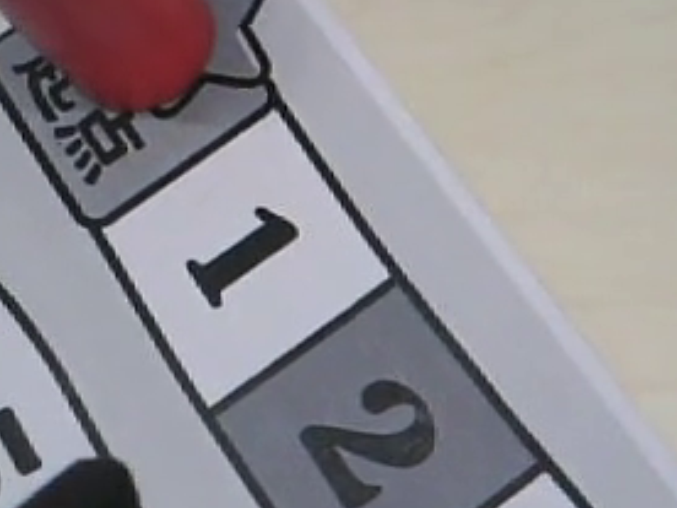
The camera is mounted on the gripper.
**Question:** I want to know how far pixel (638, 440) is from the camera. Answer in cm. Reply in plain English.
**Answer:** 21.7 cm, roughly.

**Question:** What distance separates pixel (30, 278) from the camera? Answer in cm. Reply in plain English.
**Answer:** Roughly 25.3 cm from the viewpoint.

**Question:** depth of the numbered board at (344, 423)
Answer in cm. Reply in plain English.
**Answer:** It's roughly 23.0 cm from the lens.

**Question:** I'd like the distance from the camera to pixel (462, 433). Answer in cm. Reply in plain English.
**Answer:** It's 22.5 cm away.

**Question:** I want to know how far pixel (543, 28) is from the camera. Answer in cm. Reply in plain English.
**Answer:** Looks like 24.5 cm.

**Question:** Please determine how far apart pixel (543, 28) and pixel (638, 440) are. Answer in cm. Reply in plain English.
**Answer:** Around 8.6 cm, point to point.

